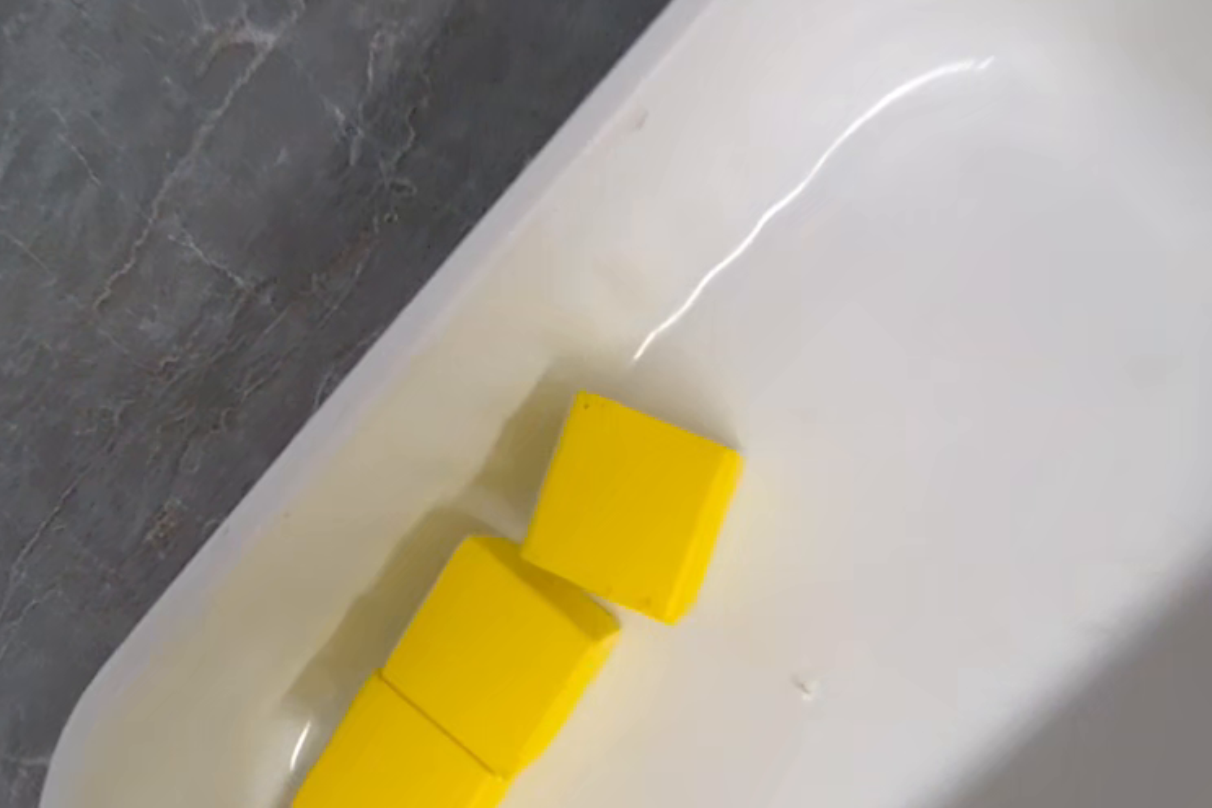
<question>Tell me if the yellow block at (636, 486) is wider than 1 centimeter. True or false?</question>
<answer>true</answer>
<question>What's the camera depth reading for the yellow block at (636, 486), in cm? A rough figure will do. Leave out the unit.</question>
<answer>19</answer>
